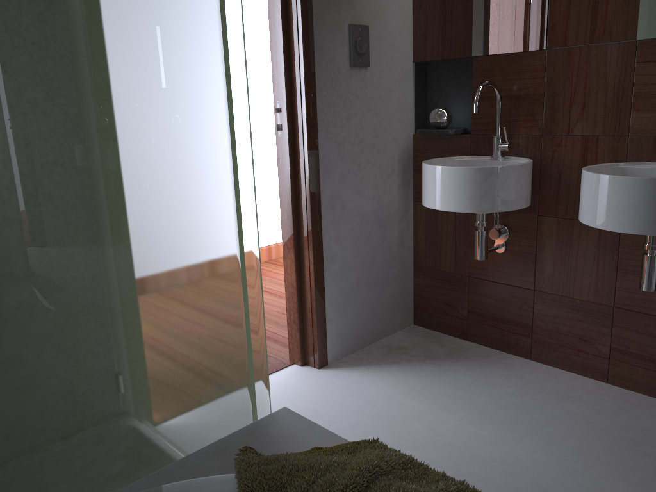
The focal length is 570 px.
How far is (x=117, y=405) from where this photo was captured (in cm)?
100

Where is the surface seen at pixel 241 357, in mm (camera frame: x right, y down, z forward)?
(-179, 232, 1183)

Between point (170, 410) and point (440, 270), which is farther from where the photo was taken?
point (440, 270)

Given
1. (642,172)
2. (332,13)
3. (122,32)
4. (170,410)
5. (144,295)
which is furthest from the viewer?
(332,13)

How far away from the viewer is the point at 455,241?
8.53ft

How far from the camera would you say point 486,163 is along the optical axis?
2322mm

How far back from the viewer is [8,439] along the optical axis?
88 cm

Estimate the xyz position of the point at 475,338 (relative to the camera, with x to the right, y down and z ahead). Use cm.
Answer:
(68, 43, 263)

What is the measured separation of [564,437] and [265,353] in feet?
3.93

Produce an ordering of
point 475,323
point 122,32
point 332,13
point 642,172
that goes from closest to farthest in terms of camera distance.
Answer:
1. point 122,32
2. point 642,172
3. point 332,13
4. point 475,323

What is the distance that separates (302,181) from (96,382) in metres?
1.42

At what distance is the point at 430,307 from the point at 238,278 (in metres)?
1.79

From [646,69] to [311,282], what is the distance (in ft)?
4.70

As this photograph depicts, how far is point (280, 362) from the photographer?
99.0 inches

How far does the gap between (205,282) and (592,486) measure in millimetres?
1302

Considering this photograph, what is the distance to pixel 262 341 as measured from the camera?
1.22 metres

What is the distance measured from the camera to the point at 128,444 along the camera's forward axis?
1029 mm

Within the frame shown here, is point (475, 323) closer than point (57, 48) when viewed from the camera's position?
No

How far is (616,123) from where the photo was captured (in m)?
2.01

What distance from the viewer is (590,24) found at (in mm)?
2009

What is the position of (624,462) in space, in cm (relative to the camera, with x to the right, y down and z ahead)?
(91, 67, 174)

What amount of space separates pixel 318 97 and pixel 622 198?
1145 mm

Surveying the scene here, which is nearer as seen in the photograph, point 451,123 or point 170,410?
point 170,410
